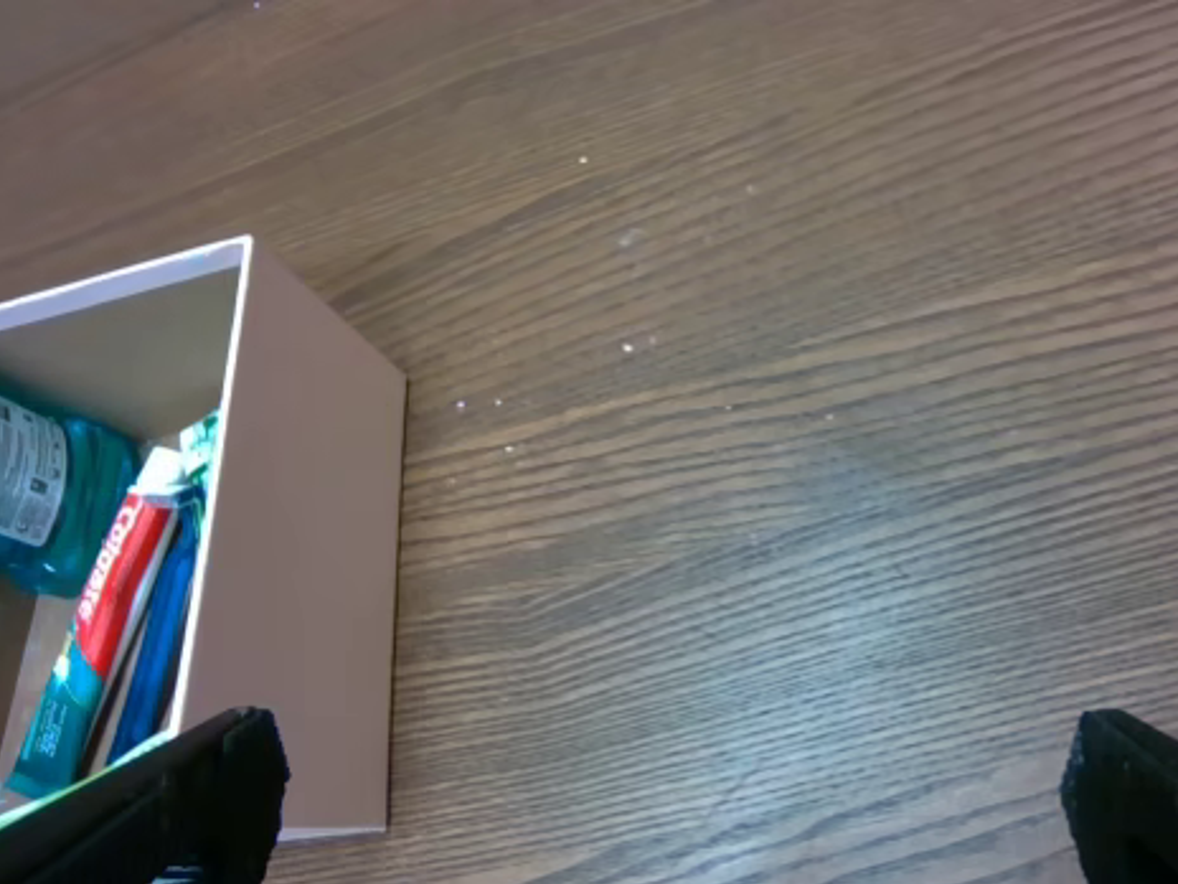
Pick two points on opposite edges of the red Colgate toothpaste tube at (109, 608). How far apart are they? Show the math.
Real size ≈ 13.8 cm
Endpoints: (34, 796), (167, 466)
Apparent size = √((167 − 34)² + (796 − 466)²) = 356 px
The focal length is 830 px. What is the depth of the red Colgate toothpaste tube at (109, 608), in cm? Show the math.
Depth = focal length × real size ÷ apparent size = 830 × 13.8 ÷ 356 = 32.2 cm
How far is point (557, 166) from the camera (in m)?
0.40
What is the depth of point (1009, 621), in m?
0.27
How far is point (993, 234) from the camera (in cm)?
32.1
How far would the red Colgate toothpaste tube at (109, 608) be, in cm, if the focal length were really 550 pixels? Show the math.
Depth = focal length × real size ÷ apparent size = 550 × 13.8 ÷ 356 = 21.3 cm
